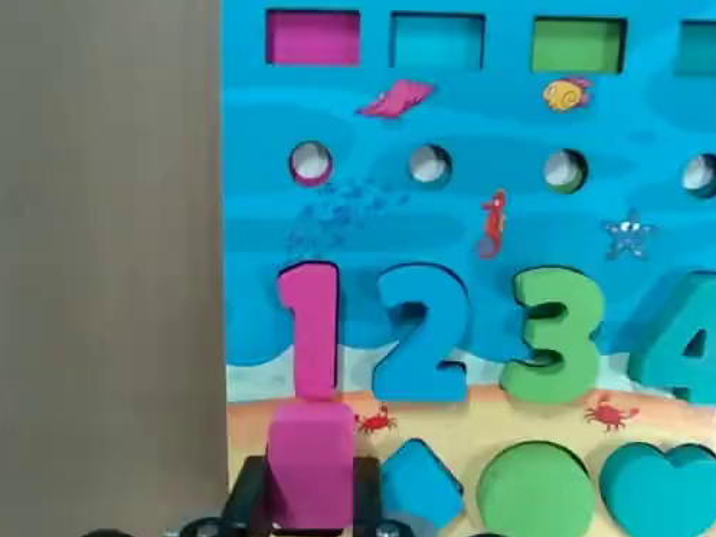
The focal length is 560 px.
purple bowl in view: nope
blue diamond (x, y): [418, 483]
